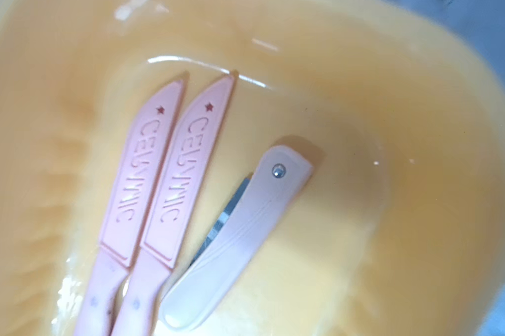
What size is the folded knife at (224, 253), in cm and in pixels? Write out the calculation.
True span ≈ 9.8 cm
Endpoints: (171, 329), (296, 152)
Apparent span = √((296 - 171)² + (329 - 152)²) = 217 px
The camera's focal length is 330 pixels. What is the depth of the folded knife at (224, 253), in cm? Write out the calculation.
Distance = focal length · true span / apparent span = 330 · 9.8 / 217 = 14.9 cm
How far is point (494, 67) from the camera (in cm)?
13.9
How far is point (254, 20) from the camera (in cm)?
11.9
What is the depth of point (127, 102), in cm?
15.5
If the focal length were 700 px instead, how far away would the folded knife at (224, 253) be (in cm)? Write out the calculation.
Distance = focal length · true span / apparent span = 700 · 9.8 / 217 = 31.6 cm
